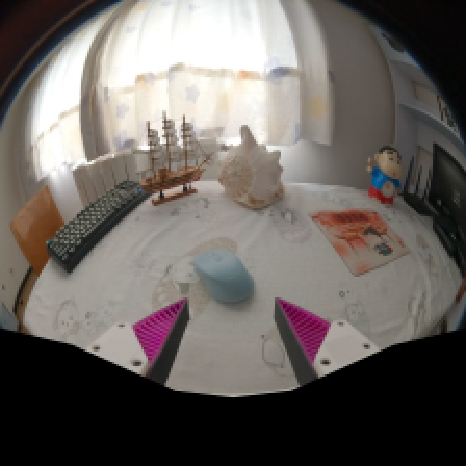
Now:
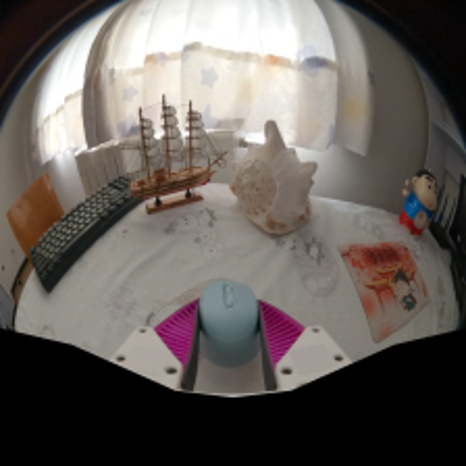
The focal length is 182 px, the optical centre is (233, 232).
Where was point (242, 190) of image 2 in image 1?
[227, 179]
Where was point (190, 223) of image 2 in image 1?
[190, 207]
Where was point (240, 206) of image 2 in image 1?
[227, 193]
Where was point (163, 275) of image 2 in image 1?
[175, 241]
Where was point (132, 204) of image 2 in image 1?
[140, 200]
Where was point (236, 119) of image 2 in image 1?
[216, 128]
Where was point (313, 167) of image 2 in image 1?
[277, 154]
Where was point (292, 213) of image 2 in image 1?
[267, 190]
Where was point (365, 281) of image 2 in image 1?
[334, 234]
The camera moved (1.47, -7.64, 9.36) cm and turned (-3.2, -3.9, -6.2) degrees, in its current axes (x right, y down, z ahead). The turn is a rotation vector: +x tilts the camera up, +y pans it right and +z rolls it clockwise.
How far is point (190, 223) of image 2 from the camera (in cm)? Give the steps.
In image 1: (190, 207)
Lens distortion: small
With the camera's turn undone = (190, 207) rotated by (3.2, 3.9, 6.2) degrees = (206, 193)
Parallax in y = 193 − 223 = -30 px
Pixels from centre = 193 − 232 = -39 px
Depth = (focal length × move down − pixels from centre × move ahead) / parallax = (182 × (-7.64) − (-39) × 9.36) / (-30) = (-1390.48 − (-365.04)) / (-30) = -1025.44 / (-30) = 34.2 cm
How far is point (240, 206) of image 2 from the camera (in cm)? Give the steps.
In image 1: (227, 193)
Lens distortion: small
With the camera's turn undone = (227, 193) rotated by (3.2, 3.9, 6.2) degrees = (244, 182)
Parallax in y = 182 − 206 = -24 px
Pixels from centre = 182 − 232 = -50 px
Depth = (focal length × move down − pixels from centre × move ahead) / parallax = (182 × (-7.64) − (-50) × 9.36) / (-24) = (-1390.48 − (-468)) / (-24) = -922.48 / (-24) = 38.4 cm
